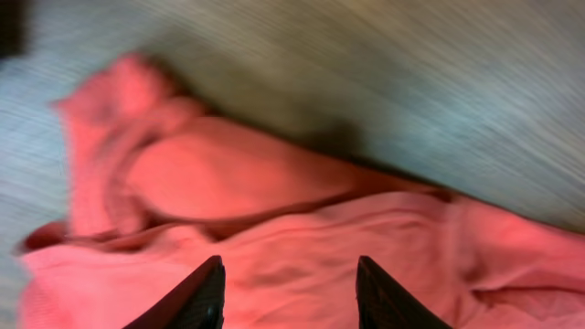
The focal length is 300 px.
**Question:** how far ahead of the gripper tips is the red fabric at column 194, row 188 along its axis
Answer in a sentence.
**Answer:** The along-axis distance from the fingertips to the red fabric works out to 5.7 cm.

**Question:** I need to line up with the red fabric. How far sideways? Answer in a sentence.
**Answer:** The lateral move that lines the hand up with the red fabric is 4.9 cm to the left.

